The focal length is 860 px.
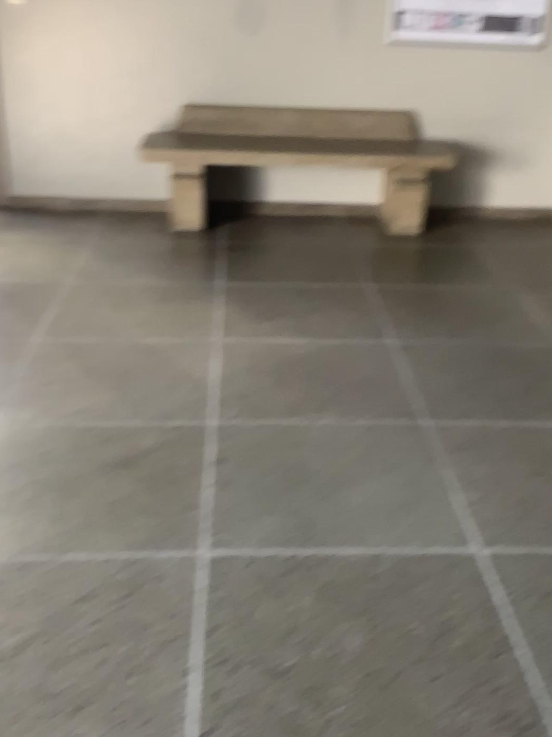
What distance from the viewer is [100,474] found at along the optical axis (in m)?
2.45

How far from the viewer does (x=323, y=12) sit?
187 inches

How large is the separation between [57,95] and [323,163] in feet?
5.14

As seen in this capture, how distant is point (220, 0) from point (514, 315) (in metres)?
2.40

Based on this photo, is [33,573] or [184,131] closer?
[33,573]

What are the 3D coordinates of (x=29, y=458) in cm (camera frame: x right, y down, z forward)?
(-72, 26, 252)

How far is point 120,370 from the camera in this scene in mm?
3077

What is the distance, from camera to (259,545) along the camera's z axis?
7.11 feet

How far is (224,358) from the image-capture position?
3.20 metres

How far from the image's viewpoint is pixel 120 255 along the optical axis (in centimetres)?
433

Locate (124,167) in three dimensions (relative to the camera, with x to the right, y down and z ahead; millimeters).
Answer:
(-857, -1137, 4918)

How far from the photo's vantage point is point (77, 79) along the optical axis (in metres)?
4.84

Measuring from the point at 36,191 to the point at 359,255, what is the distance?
1.93 metres

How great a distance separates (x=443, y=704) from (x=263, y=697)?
0.36m

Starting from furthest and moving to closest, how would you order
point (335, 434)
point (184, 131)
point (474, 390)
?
point (184, 131), point (474, 390), point (335, 434)

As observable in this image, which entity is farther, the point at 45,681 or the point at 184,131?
the point at 184,131

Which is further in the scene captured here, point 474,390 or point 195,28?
point 195,28

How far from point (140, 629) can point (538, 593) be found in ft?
3.04

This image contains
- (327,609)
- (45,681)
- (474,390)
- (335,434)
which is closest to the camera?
(45,681)

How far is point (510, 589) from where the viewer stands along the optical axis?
204 cm

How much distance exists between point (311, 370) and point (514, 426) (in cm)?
75

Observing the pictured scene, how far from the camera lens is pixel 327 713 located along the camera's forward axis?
1.68m

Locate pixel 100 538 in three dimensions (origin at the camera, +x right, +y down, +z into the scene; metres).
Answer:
(-0.44, 0.43, 2.18)
